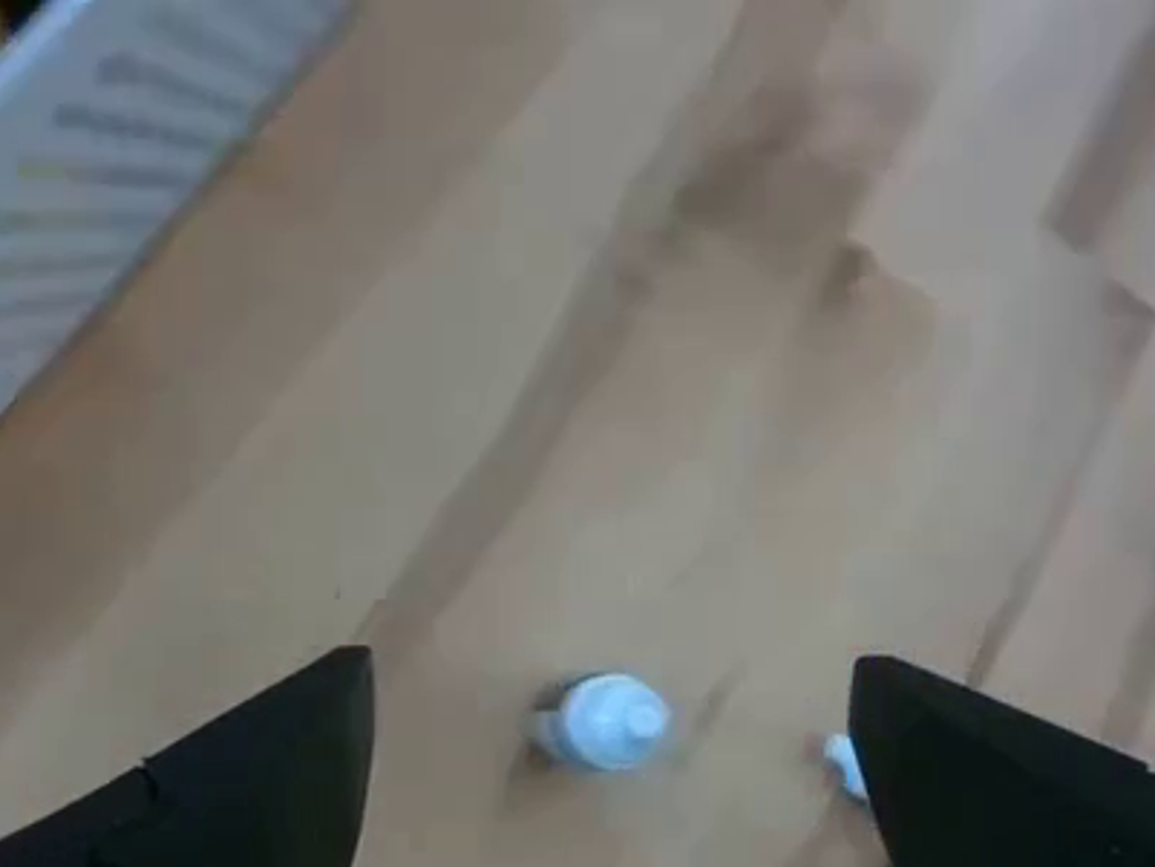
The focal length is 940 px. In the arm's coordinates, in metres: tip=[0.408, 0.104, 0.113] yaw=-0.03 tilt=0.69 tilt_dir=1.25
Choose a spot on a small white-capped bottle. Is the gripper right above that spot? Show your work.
Small white-capped bottle: pixel (606, 718)
Where the gripper would land: (479, 748)
Offset right in the image ≈ 0.016 m
Offset up in the image ≈ 0.002 m
Image right, in the arm's axes = (cos(yaw), sin(yaw)) = (cos(-0.03), sin(-0.03)) = (1.000, -0.030)
Image up, in the arm's axes = (-sin(yaw), cos(yaw)) = (0.030, 1.000)
Move = offset right × image right + offset up × image up = 0.016 × (1.000, -0.030) + 0.002 × (0.030, 1.000) = (0.016, 0.002) m
Target = tip + move = (0.408, 0.104) + (0.016, 0.002) = (0.424, 0.106) m
Length of the move = √(0.016² + 0.002²) = 0.016 m
Lined up (within 0.02 m)? 0.016 < 0.02, so yes
